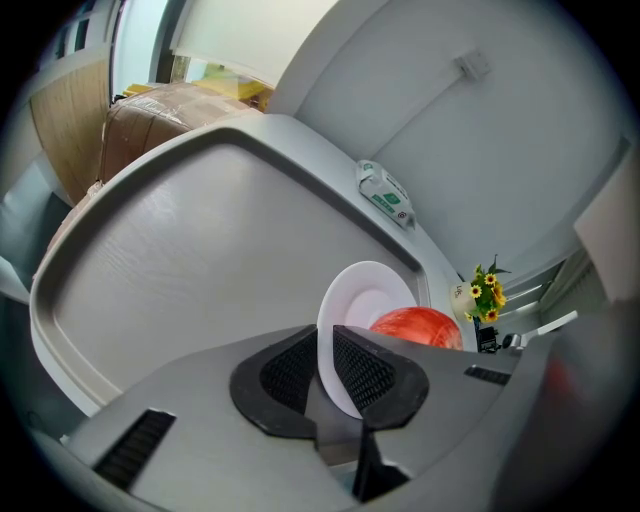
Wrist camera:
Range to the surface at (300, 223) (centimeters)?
From the lens, the surface at (300, 223) is about 15.5 centimeters away.
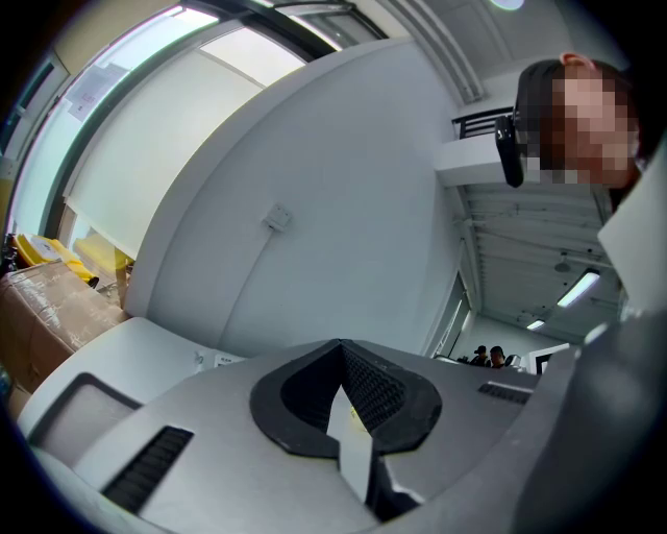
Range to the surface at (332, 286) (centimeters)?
From the lens, the surface at (332, 286) is about 73.8 centimeters away.
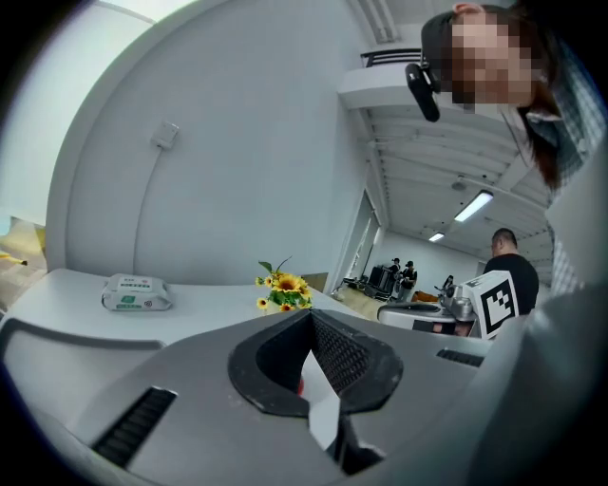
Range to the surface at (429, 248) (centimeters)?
From the lens, the surface at (429, 248) is about 352.6 centimeters away.
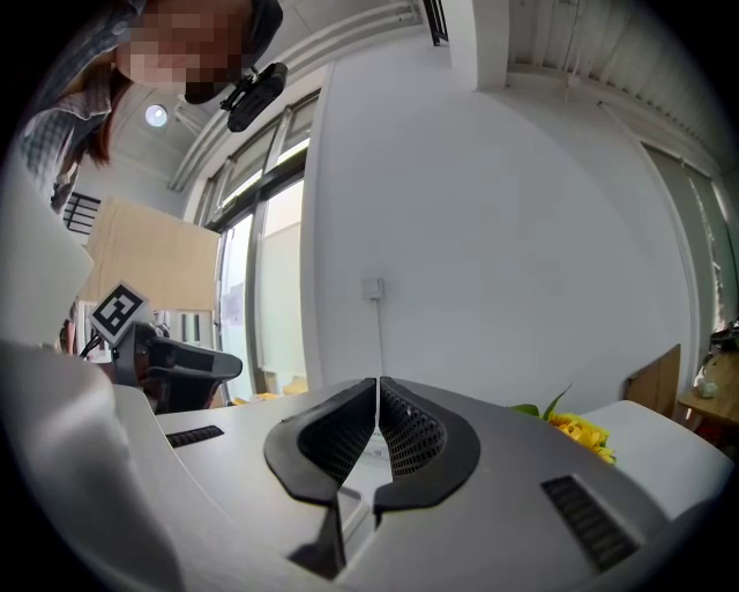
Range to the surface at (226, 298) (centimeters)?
From the lens, the surface at (226, 298) is about 167.0 centimeters away.
